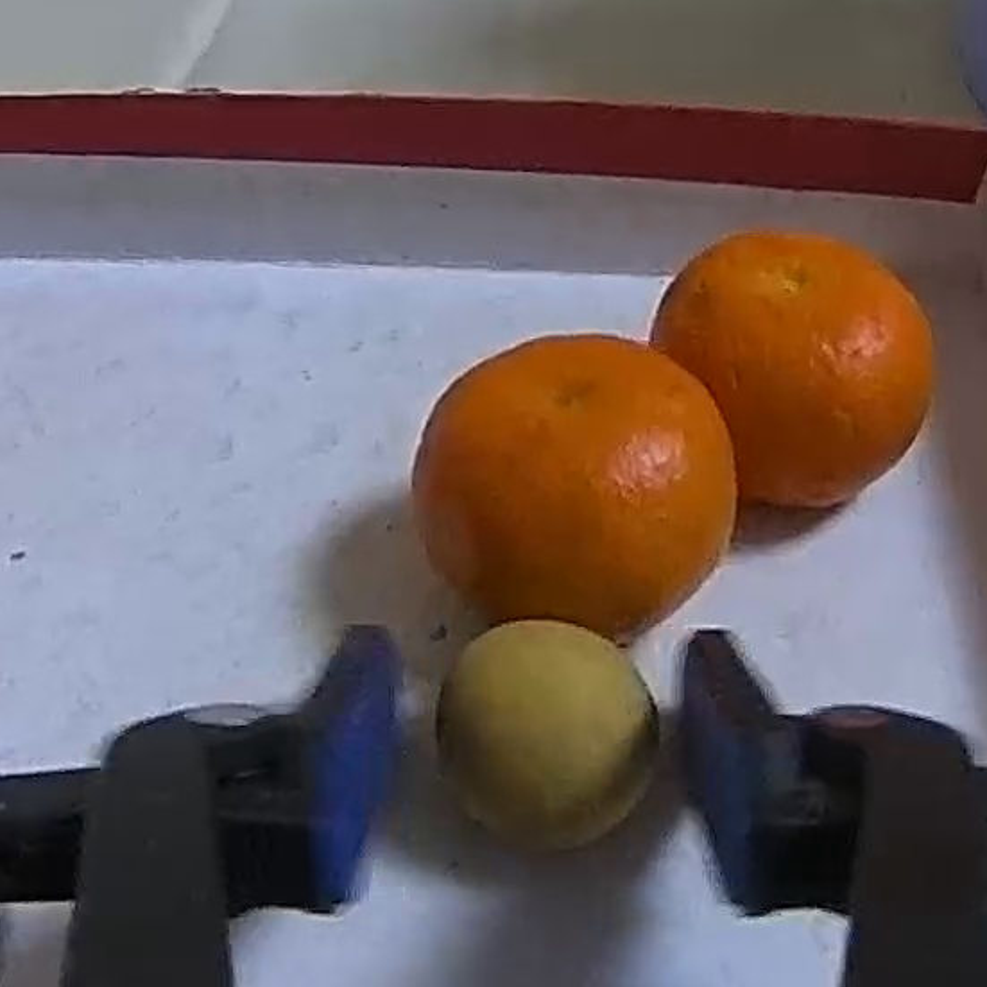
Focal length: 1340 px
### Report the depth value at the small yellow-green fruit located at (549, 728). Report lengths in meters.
approximately 0.150 m

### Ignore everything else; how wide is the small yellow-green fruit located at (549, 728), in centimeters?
approximately 2.6 cm

